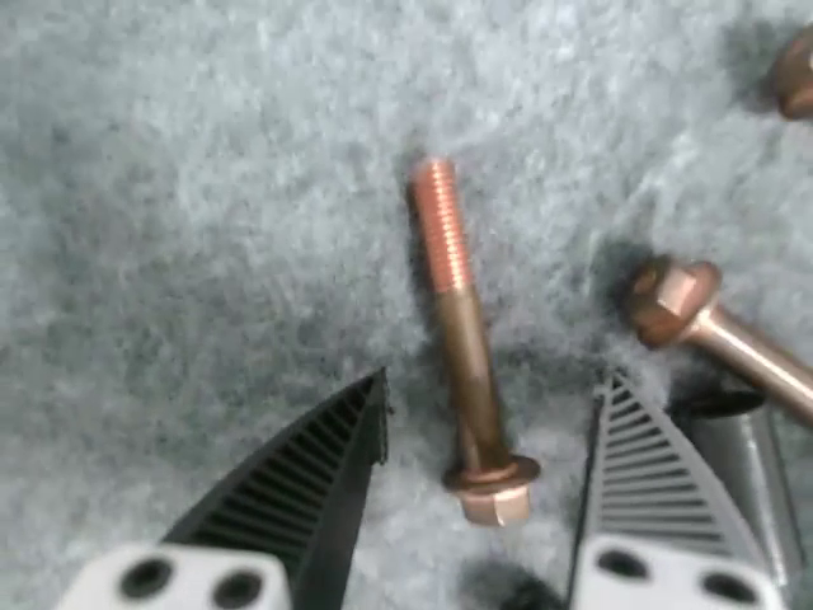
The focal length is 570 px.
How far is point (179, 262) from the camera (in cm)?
12.5
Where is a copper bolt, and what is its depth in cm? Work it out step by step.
Pixel: (460, 345)
Edge pixels: (409, 186), (505, 522)
Size in pixels = √((505 - 409)² + (522 - 186)²) = 349 px
Physical size ≈ 7.1 cm
Depth = focal length · physical size / size in pixels = 570 · 7.1 / 349 = 11.6 cm
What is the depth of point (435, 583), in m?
0.127
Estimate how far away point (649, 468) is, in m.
0.091
